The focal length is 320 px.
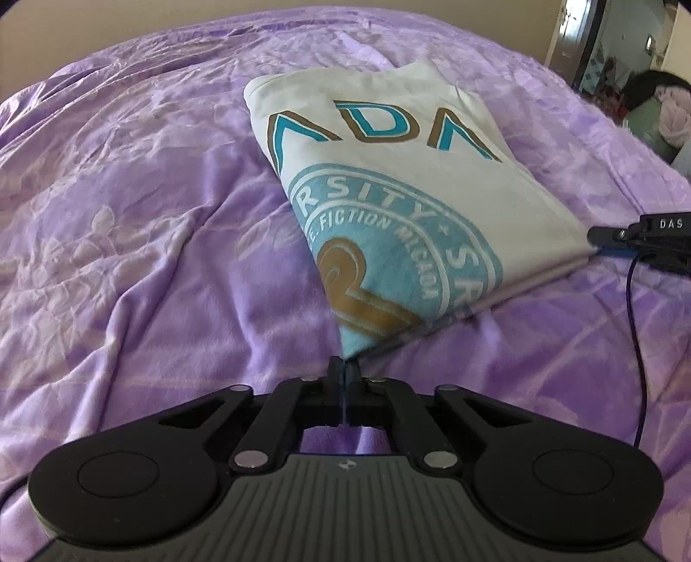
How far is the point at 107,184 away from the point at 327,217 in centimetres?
21.0

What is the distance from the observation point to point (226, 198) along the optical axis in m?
0.224

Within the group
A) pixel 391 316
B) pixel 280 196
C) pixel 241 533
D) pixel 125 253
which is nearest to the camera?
pixel 241 533

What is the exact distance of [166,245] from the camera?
19.1 centimetres

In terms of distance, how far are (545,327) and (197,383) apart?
20.4 centimetres

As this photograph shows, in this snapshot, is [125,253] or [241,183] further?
[241,183]

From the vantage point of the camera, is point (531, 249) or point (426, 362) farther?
point (531, 249)

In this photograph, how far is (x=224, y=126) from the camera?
28.5 cm

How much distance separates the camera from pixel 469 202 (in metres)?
0.207

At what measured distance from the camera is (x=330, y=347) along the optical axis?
162mm

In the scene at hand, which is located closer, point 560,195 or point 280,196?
point 280,196

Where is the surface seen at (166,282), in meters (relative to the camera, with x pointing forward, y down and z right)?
(0.178, -0.003, -0.111)

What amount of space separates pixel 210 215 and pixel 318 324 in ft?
0.397

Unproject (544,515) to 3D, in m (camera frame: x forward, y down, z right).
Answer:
(0.038, 0.040, 0.035)

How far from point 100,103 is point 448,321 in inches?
20.62

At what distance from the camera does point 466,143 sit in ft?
0.832

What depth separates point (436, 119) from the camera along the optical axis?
10.72 inches

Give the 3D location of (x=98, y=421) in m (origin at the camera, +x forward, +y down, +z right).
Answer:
(0.120, 0.070, -0.129)

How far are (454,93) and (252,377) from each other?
36.6 cm

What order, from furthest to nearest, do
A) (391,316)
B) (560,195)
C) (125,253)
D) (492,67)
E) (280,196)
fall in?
1. (492,67)
2. (560,195)
3. (280,196)
4. (125,253)
5. (391,316)

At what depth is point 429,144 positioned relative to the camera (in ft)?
0.795

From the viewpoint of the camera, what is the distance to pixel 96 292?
0.539 feet

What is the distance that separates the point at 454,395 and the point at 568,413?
11.4 cm
